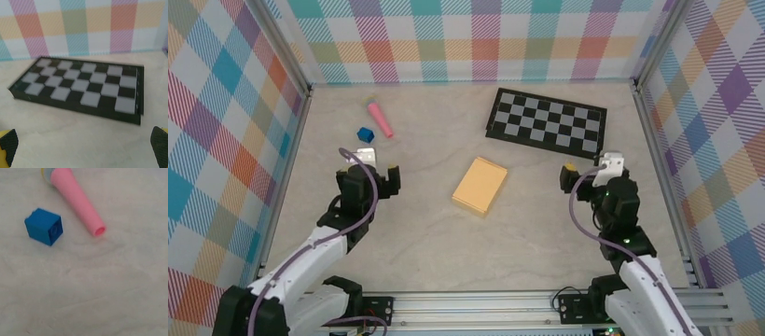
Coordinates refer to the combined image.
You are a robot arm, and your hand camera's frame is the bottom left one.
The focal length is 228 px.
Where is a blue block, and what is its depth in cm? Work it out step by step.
Location: (43, 226)
Opposite edges: (26, 218), (61, 233)
Size in the image = sqrt((61 - 26)^2 + (233 - 218)^2) = 38 px
Physical size: about 5.2 cm
Distance from the camera = focal length * physical size / size in the image = 228 * 5.2 / 38 = 31.2 cm
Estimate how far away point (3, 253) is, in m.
0.313
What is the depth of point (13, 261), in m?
0.304
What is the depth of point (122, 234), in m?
0.321
